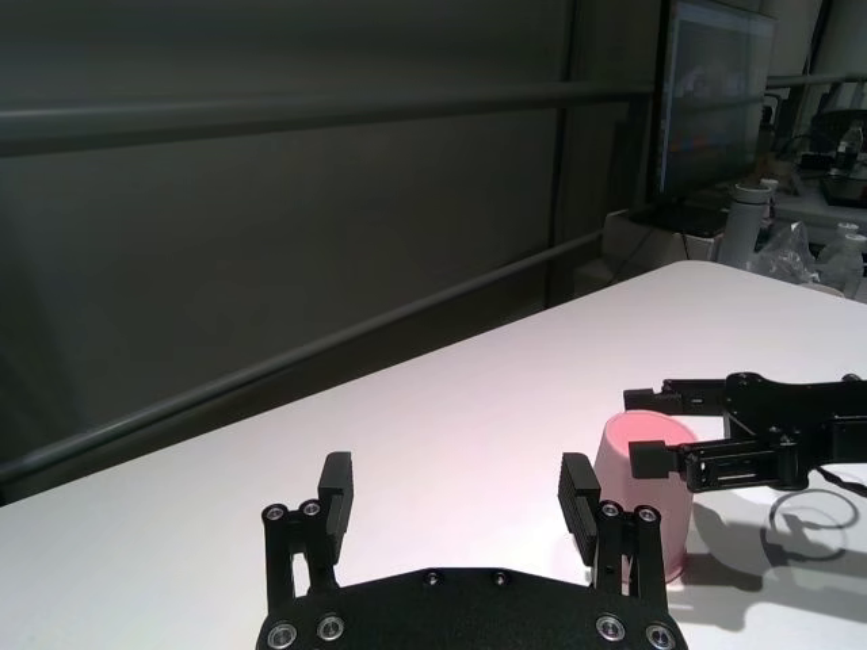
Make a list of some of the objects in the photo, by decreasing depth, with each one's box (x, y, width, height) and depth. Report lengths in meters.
clear plastic bottle: [829, 119, 35, 57]; 1.759 m
flat screen monitor: [649, 0, 126, 199]; 1.075 m
clear plastic bag: [748, 222, 70, 62]; 1.051 m
clear plastic bottle: [820, 233, 47, 65]; 0.979 m
clear plastic bottle: [817, 222, 42, 43]; 0.978 m
pink cup: [595, 410, 101, 171]; 0.285 m

